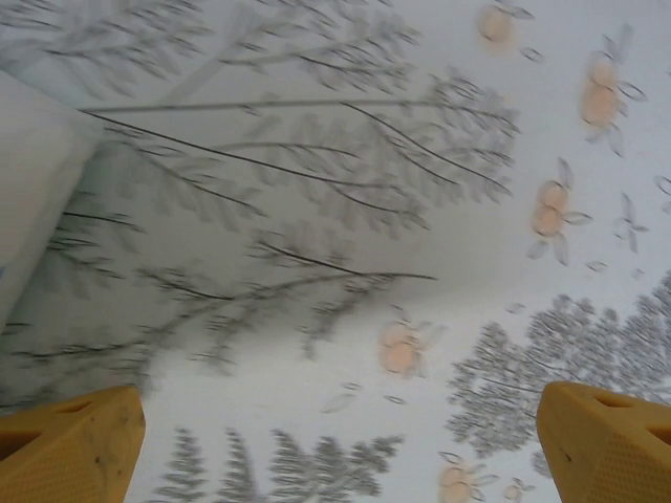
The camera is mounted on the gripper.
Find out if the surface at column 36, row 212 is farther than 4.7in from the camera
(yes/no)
No

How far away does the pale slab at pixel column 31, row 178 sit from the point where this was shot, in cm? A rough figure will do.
Approximately 8cm

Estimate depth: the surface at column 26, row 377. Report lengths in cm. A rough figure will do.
Approximately 9cm

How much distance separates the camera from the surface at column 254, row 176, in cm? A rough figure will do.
Approximately 10cm

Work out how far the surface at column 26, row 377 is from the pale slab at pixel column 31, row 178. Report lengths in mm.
Approximately 47mm

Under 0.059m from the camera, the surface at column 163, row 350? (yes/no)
No

